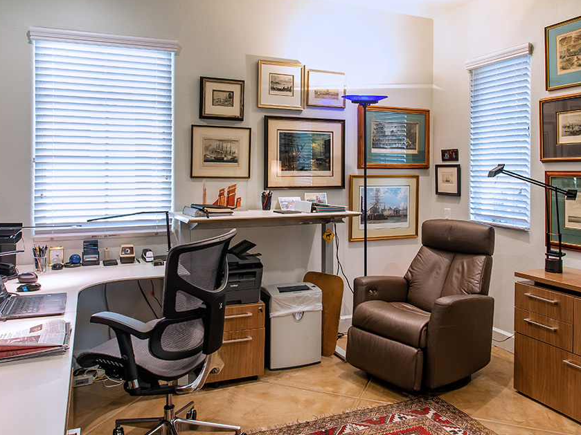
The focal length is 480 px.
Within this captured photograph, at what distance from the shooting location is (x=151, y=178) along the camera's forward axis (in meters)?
3.50

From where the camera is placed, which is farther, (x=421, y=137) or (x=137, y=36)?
(x=421, y=137)

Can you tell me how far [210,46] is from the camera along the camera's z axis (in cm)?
357

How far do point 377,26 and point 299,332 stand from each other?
270cm

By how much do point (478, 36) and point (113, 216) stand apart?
320 cm

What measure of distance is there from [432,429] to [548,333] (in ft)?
2.89

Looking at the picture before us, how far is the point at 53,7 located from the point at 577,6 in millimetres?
3498

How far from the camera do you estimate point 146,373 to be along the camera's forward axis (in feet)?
7.03

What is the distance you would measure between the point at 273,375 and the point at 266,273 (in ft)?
2.68

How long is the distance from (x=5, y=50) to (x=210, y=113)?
4.52 ft

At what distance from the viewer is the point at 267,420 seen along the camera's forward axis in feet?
8.91

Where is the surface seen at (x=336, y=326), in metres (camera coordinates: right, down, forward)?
(0.35, 0.82, 3.64)

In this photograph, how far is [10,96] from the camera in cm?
310

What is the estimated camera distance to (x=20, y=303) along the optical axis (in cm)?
226

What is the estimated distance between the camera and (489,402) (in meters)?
2.91

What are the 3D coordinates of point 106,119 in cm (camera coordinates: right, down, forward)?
(-130, -70, 336)

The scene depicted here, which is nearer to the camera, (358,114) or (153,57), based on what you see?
(153,57)

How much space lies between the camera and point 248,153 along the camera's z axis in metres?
3.72

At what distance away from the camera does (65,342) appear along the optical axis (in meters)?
1.75

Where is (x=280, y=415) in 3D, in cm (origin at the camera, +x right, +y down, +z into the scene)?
(-5, 112, 278)

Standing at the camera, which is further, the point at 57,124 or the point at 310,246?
the point at 310,246
